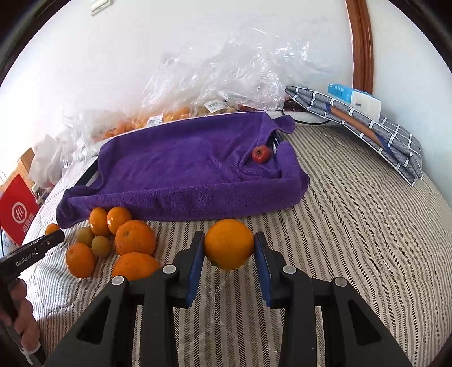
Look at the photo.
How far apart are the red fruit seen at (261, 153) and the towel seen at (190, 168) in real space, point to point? 9.9cm
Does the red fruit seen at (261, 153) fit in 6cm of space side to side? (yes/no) yes
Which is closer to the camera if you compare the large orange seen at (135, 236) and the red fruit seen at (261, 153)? the large orange
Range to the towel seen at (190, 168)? 23.7cm
